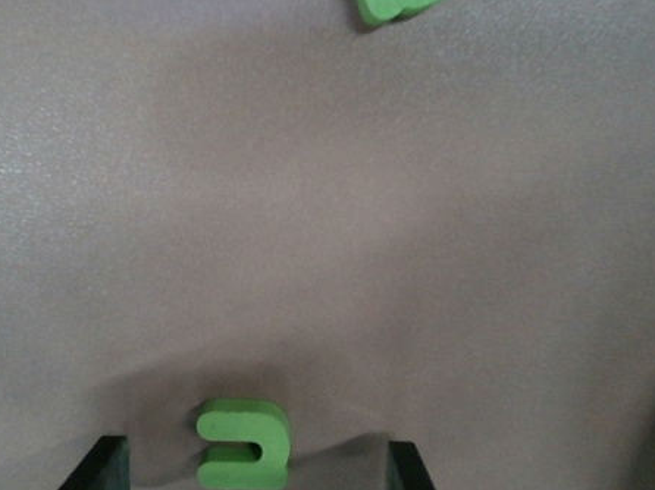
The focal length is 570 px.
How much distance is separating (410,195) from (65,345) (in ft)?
0.32

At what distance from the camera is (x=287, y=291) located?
0.14 meters

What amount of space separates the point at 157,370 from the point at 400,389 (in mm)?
65

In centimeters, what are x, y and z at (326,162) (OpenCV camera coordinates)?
(0.0, -2.0, 13.9)

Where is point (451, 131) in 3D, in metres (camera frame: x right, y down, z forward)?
(0.030, -0.027, 0.140)

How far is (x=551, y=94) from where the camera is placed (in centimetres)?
14.0

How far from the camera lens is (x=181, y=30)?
13.0cm

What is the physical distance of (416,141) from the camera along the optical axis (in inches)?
5.50

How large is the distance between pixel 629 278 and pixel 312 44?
10.0cm

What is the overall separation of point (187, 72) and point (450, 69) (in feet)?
0.20

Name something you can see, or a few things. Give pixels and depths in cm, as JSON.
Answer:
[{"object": "green letter", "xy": [245, 443], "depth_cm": 15.2}]

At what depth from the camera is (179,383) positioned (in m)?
0.15

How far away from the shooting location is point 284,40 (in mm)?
132

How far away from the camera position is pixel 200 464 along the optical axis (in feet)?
0.50

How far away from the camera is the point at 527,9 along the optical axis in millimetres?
135
